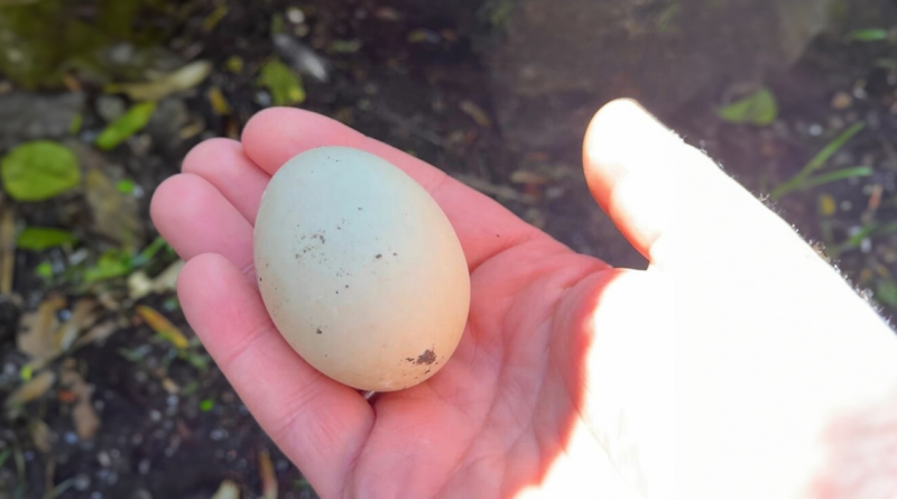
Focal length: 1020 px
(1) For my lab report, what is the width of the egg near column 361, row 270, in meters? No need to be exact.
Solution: 0.05 meters
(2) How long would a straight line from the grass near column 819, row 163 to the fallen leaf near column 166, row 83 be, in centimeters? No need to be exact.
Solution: 26 centimeters
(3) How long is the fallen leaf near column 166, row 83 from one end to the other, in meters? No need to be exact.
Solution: 0.04 meters
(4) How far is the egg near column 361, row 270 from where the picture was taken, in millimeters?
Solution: 266 millimeters
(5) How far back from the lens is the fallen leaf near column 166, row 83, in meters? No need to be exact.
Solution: 0.41 meters
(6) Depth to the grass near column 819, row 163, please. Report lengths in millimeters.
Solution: 409 millimeters
